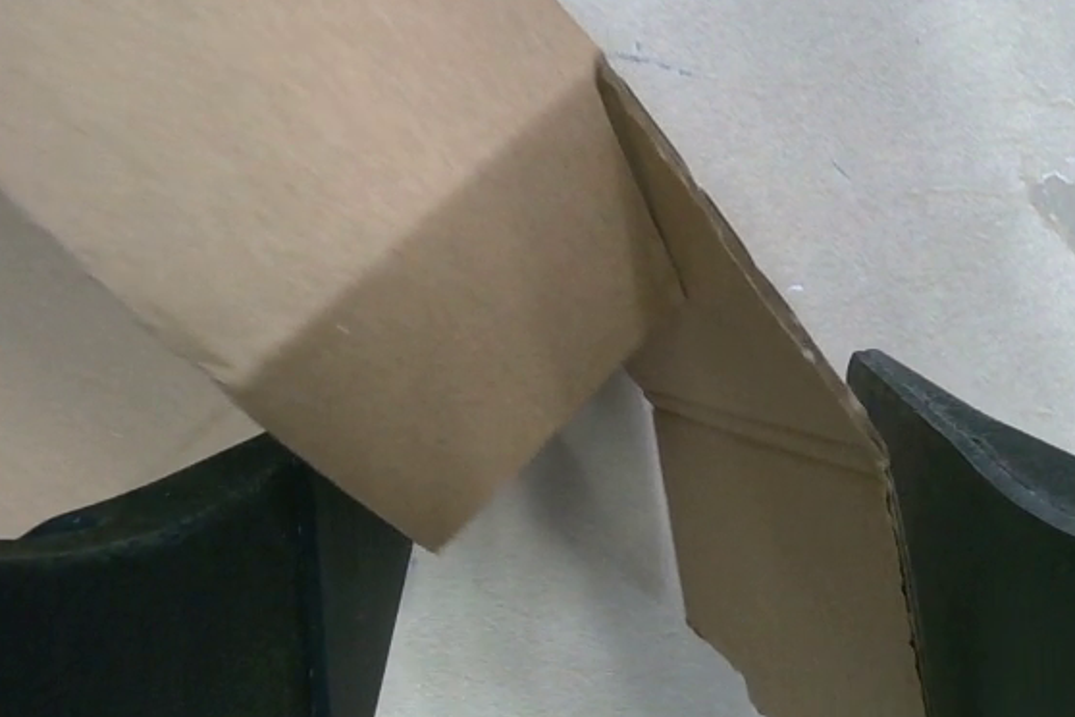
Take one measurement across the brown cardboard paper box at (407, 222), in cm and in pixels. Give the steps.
True size ≈ 4.8 cm
Edge pixels: (251, 415), (571, 22)
Size in the image = √((571 - 251)² + (415 - 22)²) = 507 px
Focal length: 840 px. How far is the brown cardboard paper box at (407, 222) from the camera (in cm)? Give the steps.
Depth = focal length · true size / size in the image = 840 · 4.8 / 507 = 8.0 cm
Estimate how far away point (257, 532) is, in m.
0.082
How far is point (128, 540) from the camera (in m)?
0.067
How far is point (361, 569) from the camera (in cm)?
11.0
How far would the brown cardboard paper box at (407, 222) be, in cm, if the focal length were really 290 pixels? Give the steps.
Depth = focal length · true size / size in the image = 290 · 4.8 / 507 = 2.7 cm
